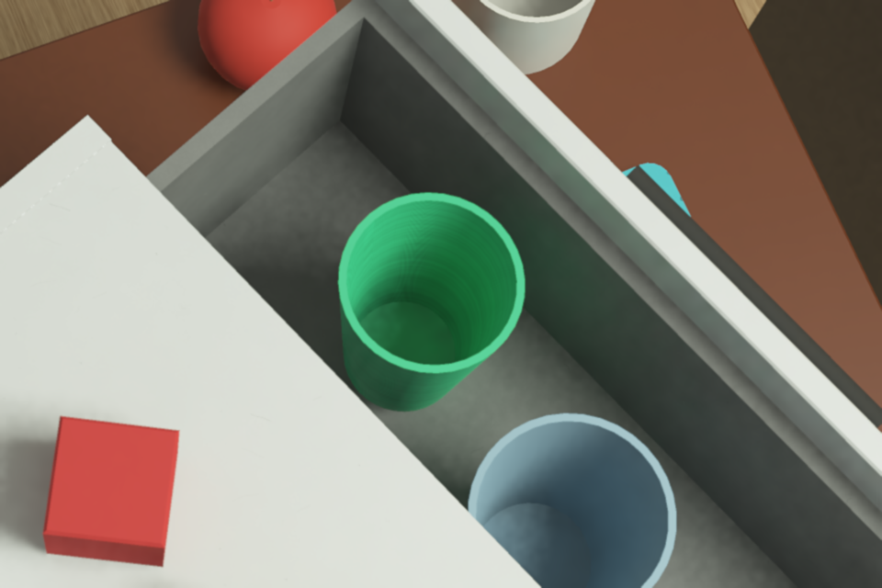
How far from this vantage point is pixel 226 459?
88.2 cm

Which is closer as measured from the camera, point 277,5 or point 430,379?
point 430,379

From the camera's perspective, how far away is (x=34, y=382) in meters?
0.88

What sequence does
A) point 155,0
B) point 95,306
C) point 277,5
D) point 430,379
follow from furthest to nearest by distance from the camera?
point 155,0, point 277,5, point 430,379, point 95,306

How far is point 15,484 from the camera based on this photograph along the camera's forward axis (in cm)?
87.1

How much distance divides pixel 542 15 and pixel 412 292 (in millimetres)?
471

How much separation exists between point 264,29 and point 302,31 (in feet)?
0.07

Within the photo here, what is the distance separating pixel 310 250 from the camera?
1.08 meters

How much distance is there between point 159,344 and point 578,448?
0.19 m

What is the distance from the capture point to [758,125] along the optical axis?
1497 mm

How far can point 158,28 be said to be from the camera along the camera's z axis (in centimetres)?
146.9

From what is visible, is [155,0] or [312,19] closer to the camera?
[312,19]

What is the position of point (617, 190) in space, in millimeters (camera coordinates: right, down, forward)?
(67, -39, 943)

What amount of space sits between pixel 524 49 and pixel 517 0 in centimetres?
6.0

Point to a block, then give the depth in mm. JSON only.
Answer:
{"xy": [110, 491], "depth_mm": 833}

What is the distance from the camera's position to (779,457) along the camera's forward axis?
970mm

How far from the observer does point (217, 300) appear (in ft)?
2.94

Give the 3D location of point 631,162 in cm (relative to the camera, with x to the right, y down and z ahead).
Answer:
(11.3, -7.8, 148.1)
